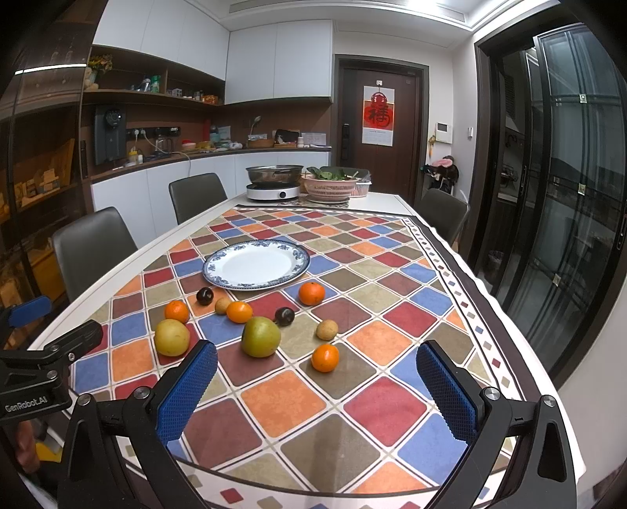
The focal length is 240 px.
distance camera to the spot at (361, 329)	32.5 centimeters.
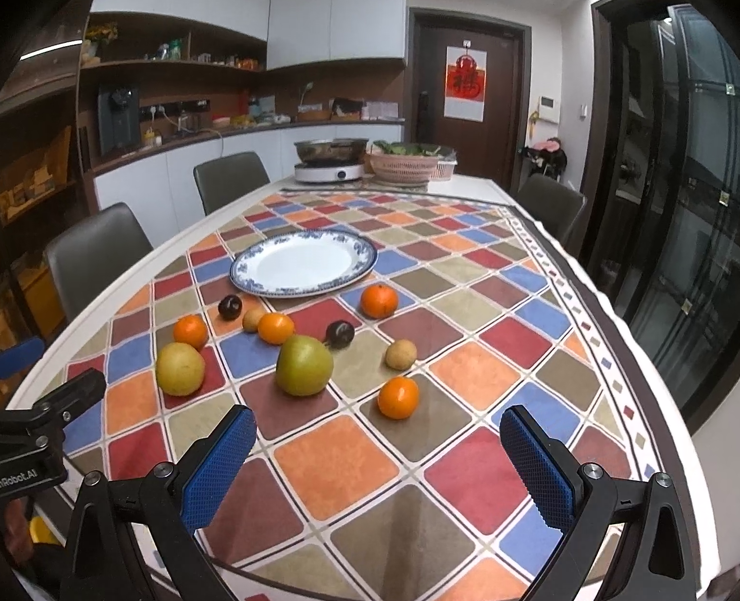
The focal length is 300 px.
distance camera to the spot at (210, 377)	24.6 centimeters.
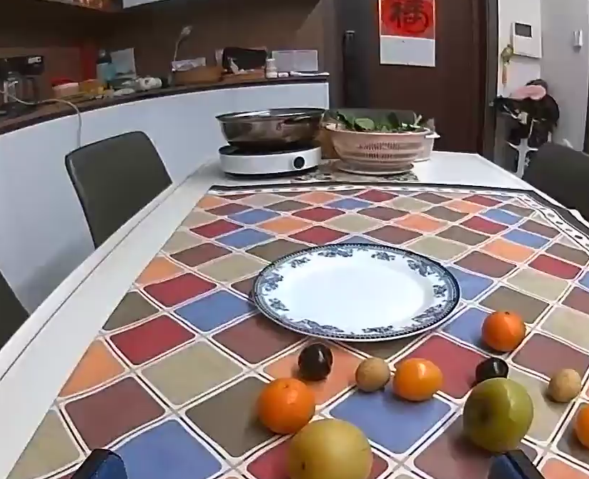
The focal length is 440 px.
distance camera to the spot at (1, 290)	76.3 centimeters.
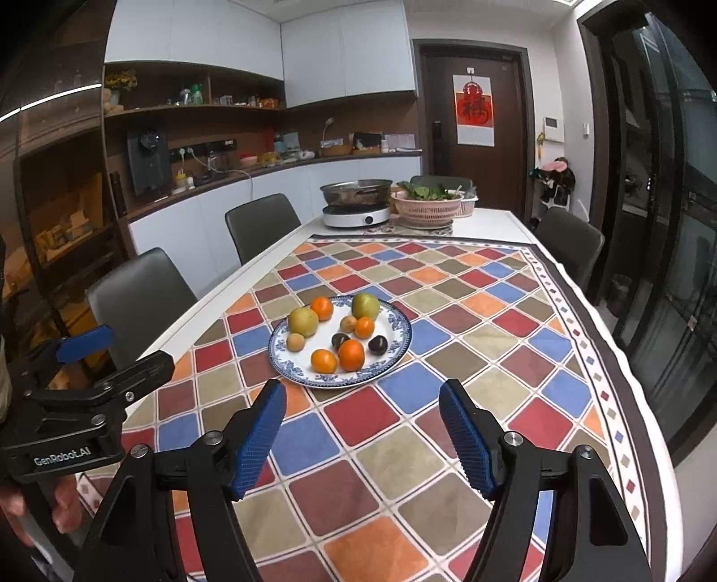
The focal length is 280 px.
distance camera to the spot at (402, 174)	185.5 centimeters.
